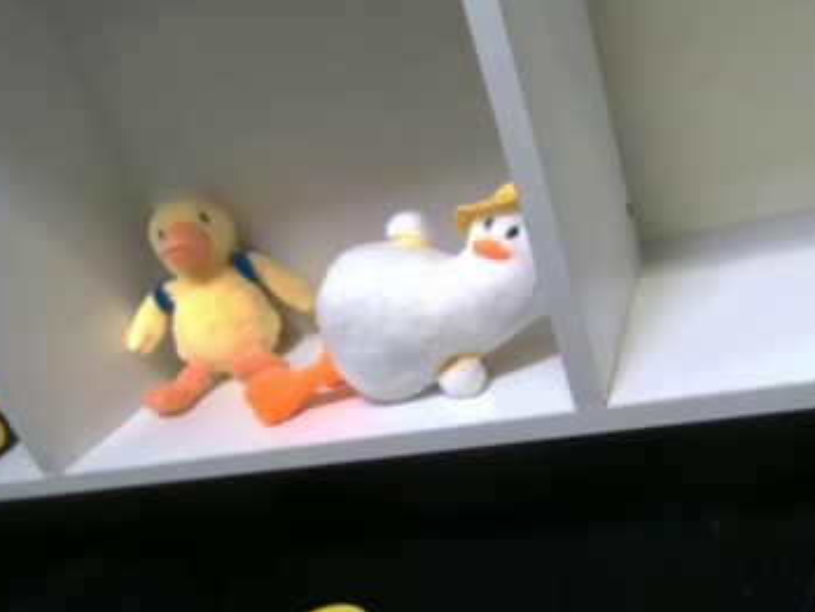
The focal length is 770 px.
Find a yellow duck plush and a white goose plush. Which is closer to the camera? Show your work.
Yellow duck plush: at (227, 321), depth ≈ 47.1 cm
White goose plush: at (426, 307), depth ≈ 34.5 cm
Comparison: 34.5 < 47.1
Closer: white goose plush
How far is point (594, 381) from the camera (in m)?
0.313
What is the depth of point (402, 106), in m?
0.448
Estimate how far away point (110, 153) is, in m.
0.498
